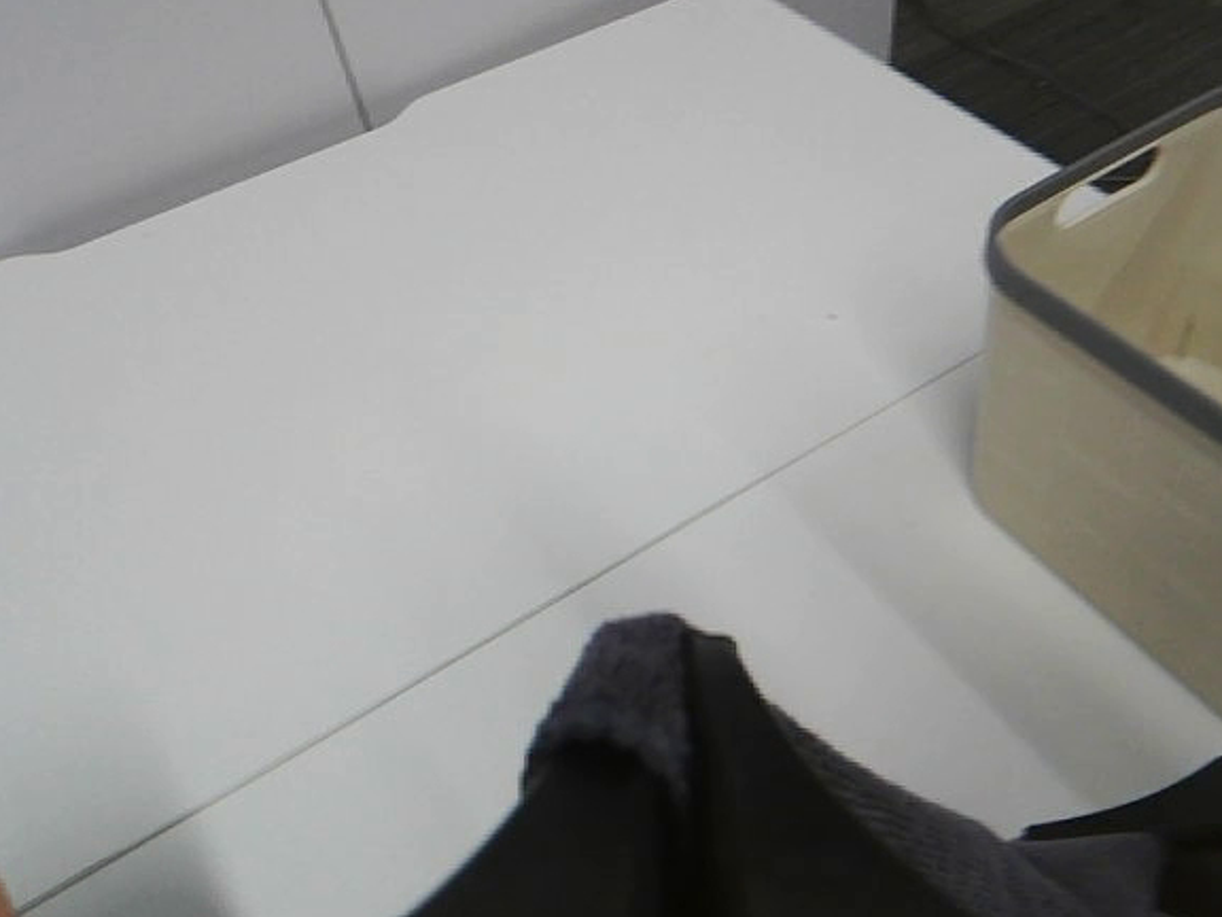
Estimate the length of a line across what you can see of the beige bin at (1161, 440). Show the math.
True size ≈ 30.3 cm
Edge pixels: (1160, 122), (1160, 661)
Size in pixels = 661 - 122 = 539 px
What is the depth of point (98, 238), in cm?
94.9
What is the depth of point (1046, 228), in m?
0.582
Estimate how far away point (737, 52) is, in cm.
108.5
